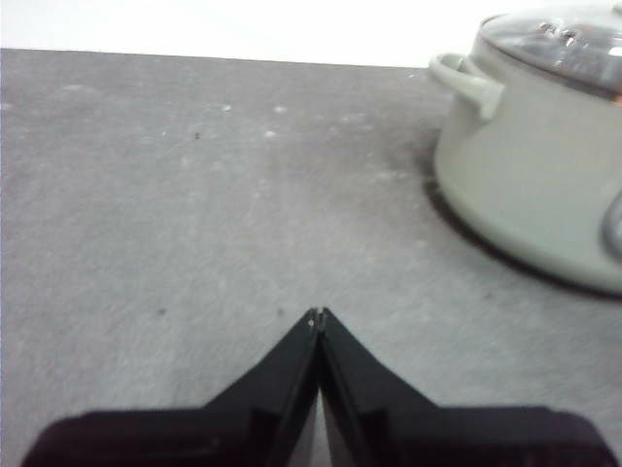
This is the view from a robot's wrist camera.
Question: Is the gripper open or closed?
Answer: The gripper is closed.

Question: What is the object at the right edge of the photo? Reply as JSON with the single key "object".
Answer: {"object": "slow cooker"}

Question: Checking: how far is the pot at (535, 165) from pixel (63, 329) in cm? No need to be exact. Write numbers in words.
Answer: Thirty-one centimetres.

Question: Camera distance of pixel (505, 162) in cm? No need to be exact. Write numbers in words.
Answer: Thirty centimetres.

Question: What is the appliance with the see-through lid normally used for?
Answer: It is normally used for cooking food.

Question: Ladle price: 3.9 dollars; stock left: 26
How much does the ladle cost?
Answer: The ladle costs 3.9 dollars.

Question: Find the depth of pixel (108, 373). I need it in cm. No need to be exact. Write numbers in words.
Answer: Twenty-four centimetres.

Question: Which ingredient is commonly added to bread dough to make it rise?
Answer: Yeast

